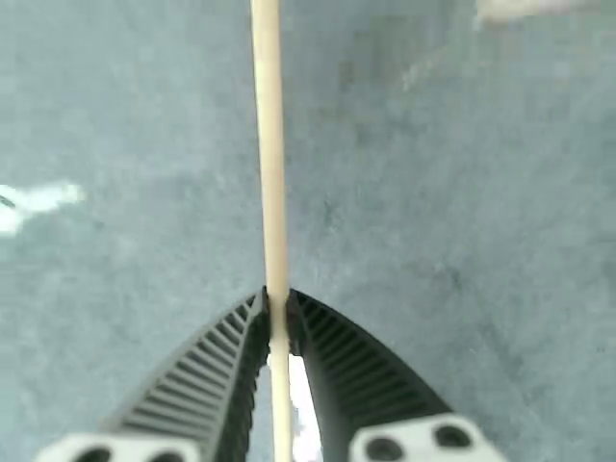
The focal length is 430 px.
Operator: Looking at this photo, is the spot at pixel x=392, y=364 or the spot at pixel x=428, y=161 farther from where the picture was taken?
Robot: the spot at pixel x=428, y=161
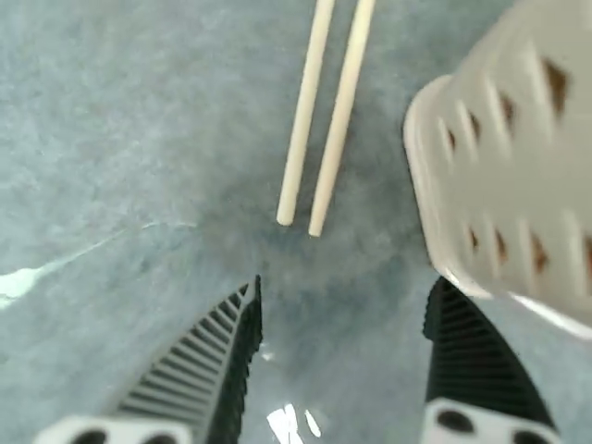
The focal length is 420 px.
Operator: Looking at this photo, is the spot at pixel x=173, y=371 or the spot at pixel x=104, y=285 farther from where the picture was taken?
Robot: the spot at pixel x=104, y=285
